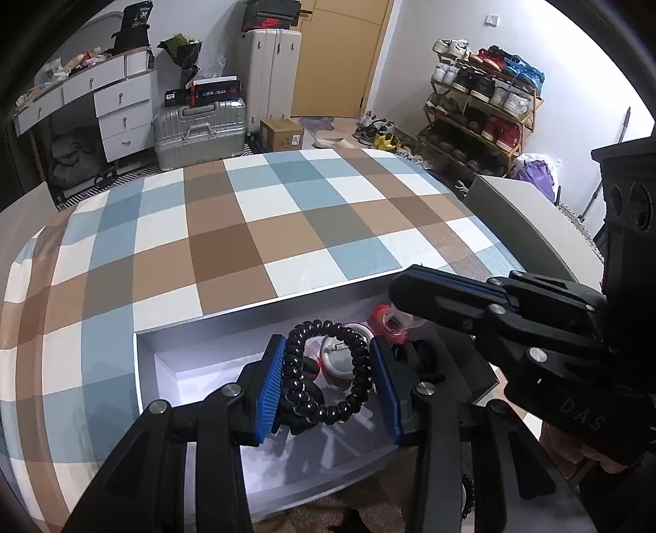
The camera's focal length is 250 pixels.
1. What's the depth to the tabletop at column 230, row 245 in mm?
That's 228 mm.
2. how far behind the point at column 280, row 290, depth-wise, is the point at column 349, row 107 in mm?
Something like 1680 mm.
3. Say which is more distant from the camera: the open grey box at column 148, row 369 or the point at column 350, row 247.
The point at column 350, row 247 lies farther out.
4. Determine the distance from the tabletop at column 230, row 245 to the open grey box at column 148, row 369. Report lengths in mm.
Close to 151 mm.
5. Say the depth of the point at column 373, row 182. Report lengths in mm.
The camera is 350 mm from the point at column 373, row 182.
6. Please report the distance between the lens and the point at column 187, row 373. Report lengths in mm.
Its depth is about 145 mm.
